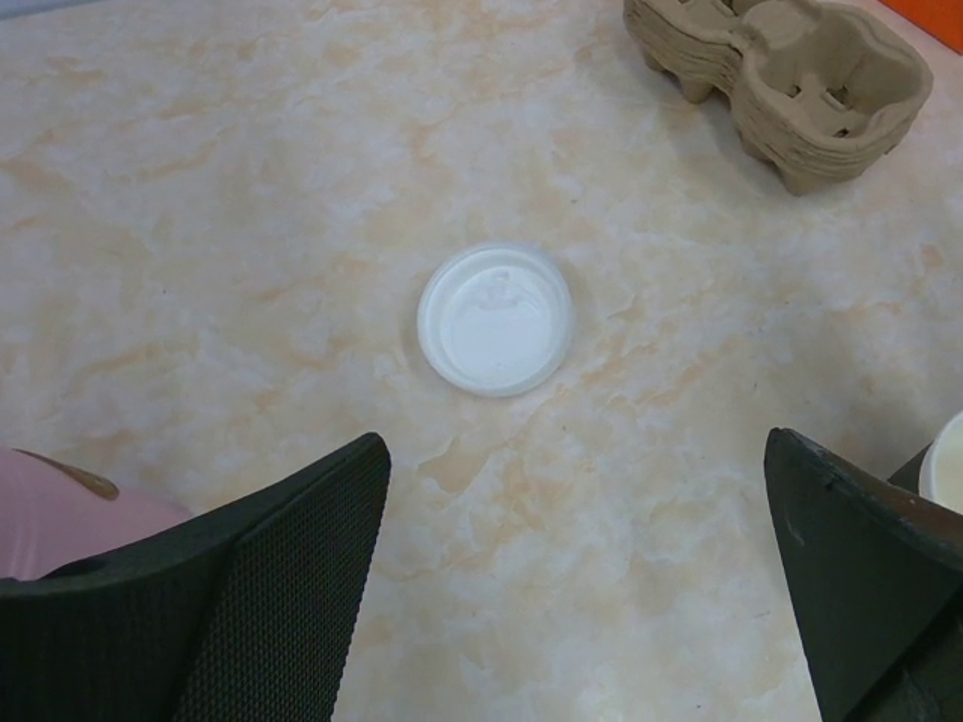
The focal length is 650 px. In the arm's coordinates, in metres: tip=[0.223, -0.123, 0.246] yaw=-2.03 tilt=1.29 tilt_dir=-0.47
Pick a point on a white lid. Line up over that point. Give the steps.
White lid: at (497, 309)
Going straight down, the gripper lands at: (566, 568)
Error right in the picture: about -0.043 m
Error up in the picture: about 0.150 m
Picture right, in the arm's axes = (cos(yaw), sin(yaw)) = (cos(-2.03), sin(-2.03)) = (-0.443, -0.896)
Picture up, in the arm's axes = (-sin(yaw), cos(yaw)) = (0.896, -0.443)
Move = error right * picture right + error up * picture up = -0.043 * (-0.443, -0.896) + 0.150 * (0.896, -0.443) = (0.153, -0.028) m
New position = tip + move = (0.223, -0.123) + (0.153, -0.028) = (0.376, -0.151) m
Length of the move = sqrt(0.153^2 + (-0.028)^2) = 0.156 m
Lined up to begin with (within 0.02 m)? 0.156 >= 0.02, so no
